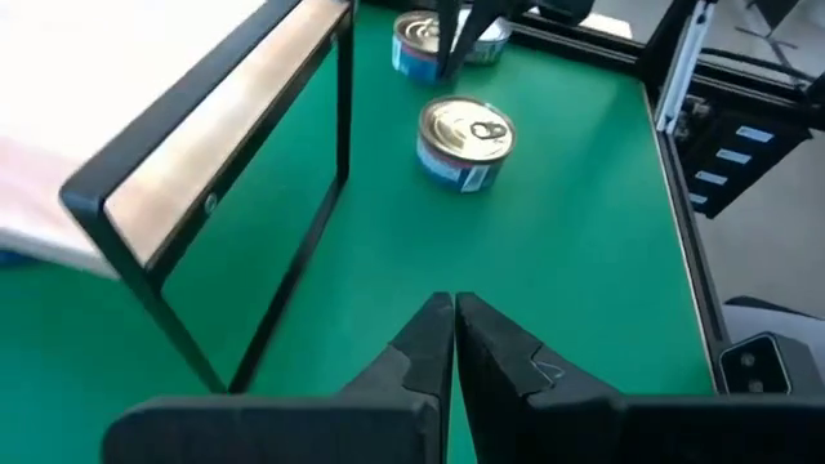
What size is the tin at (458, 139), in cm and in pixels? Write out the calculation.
True size ≈ 8.1 cm
Endpoints: (420, 116), (500, 165)
Size in the image = √((500 − 420)² + (165 − 116)²) = 94 px
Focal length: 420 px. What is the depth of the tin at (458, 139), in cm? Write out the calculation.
Depth = focal length × true size ÷ size in the image = 420 × 8.1 ÷ 94 = 36.2 cm
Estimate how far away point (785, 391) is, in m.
0.240
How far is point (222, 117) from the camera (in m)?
0.164
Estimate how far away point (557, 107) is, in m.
0.475
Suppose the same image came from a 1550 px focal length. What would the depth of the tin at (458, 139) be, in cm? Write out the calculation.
Depth = focal length × true size ÷ size in the image = 1550 × 8.1 ÷ 94 = 133.6 cm
